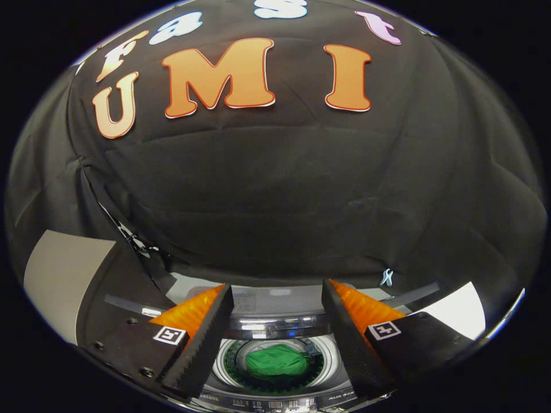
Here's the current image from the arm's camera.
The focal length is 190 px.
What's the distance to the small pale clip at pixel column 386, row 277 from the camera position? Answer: 39.1 inches
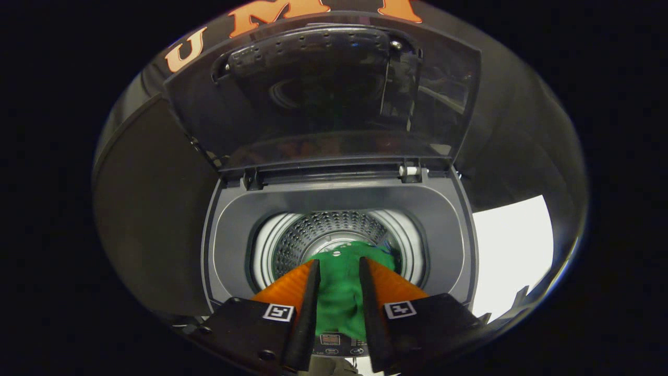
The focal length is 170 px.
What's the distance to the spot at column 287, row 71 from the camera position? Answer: 4.7 inches
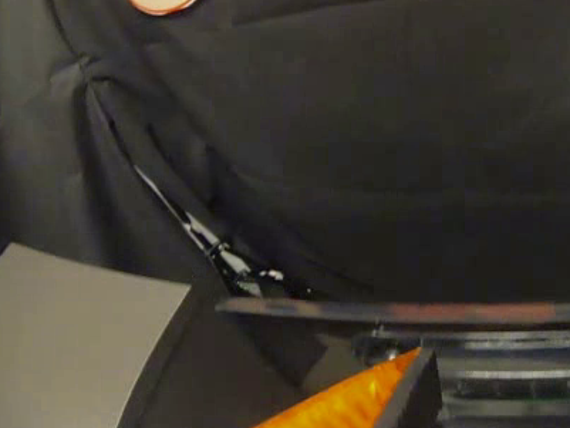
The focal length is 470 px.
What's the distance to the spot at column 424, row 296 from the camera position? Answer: 44.2 inches
